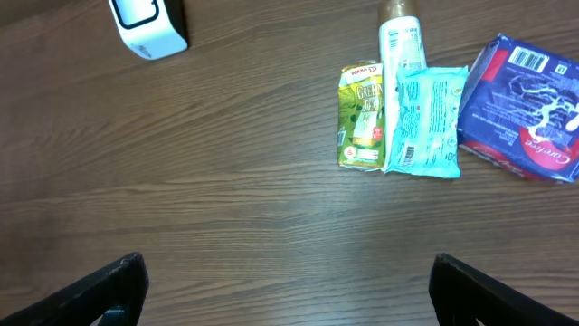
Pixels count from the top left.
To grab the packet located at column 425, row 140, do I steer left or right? right
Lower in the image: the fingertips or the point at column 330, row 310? the point at column 330, row 310
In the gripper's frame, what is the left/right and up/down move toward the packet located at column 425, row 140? 6.2 in to the right, then 1.9 in down
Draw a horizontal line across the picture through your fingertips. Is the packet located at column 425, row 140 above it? yes
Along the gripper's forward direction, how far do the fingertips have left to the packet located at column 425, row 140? ~9.7 in
